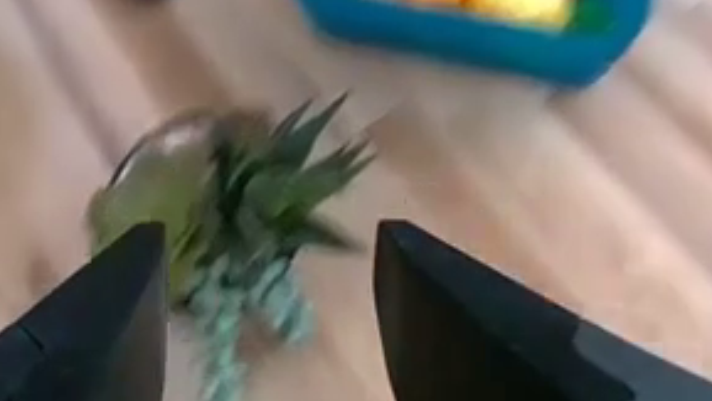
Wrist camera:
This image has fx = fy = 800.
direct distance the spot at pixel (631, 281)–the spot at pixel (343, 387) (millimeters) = 152
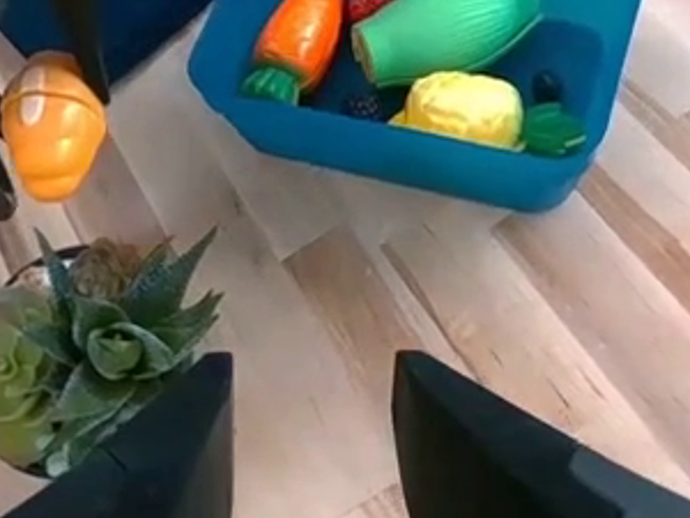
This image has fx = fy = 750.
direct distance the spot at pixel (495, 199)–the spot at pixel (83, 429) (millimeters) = 208
